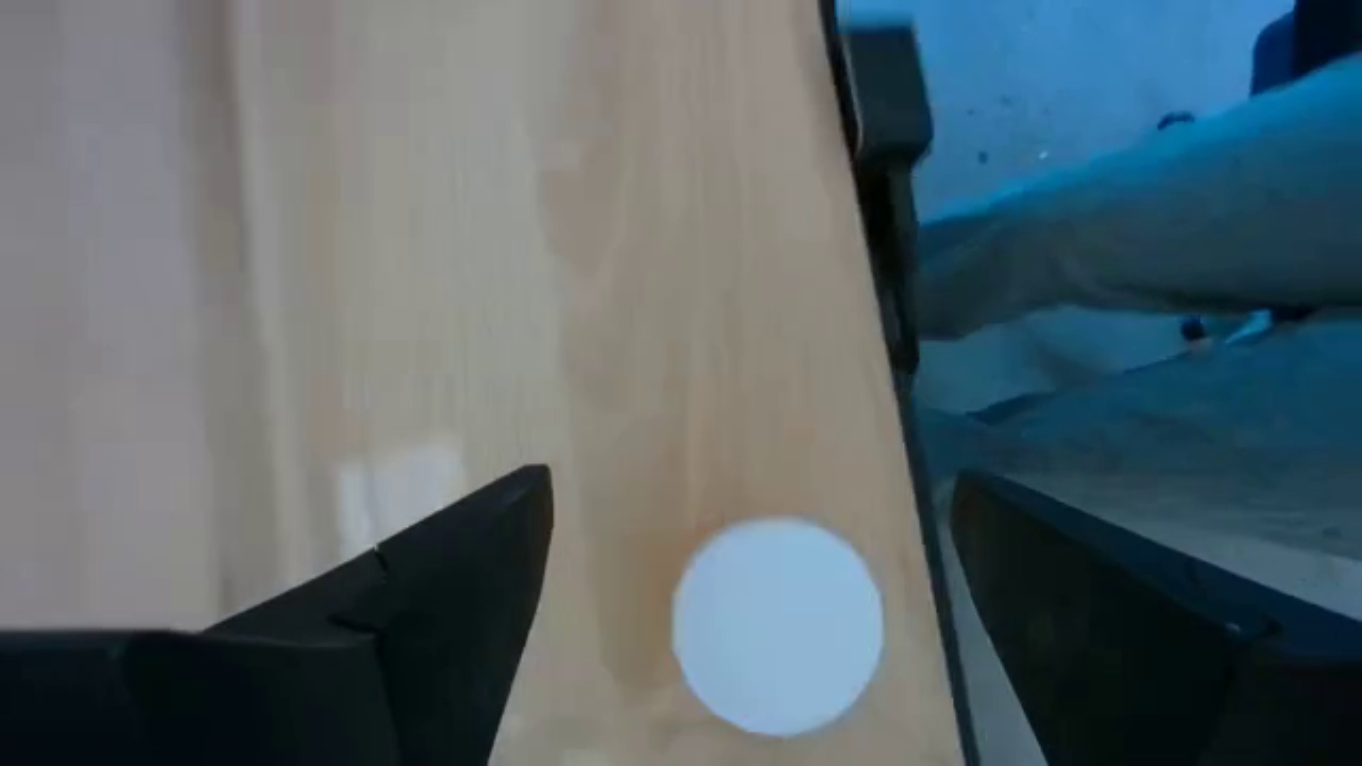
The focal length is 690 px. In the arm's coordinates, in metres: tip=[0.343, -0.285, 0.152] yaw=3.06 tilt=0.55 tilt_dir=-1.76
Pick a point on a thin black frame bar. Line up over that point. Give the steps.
Thin black frame bar: at (873, 194)
Going straight down, the gripper lands at: (698, 520)
Error right in the picture ≈ 0.060 m
Error up in the picture ≈ 0.109 m
Picture right, in the arm's axes = (cos(yaw), sin(yaw)) = (cos(3.06), sin(3.06)) = (-0.997, 0.082)
Picture up, in the arm's axes = (-sin(yaw), cos(yaw)) = (-0.082, -0.997)
Move = error right * picture right + error up * picture up = 0.060 * (-0.997, 0.082) + 0.109 * (-0.082, -0.997) = (-0.069, -0.104) m
New position = tip + move = (0.343, -0.285) + (-0.069, -0.104) = (0.274, -0.389) m
Length of the move = sqrt((-0.069)^2 + (-0.104)^2) = 0.125 m
Lined up before the move (within 0.02 m)? 0.125 >= 0.02, so no
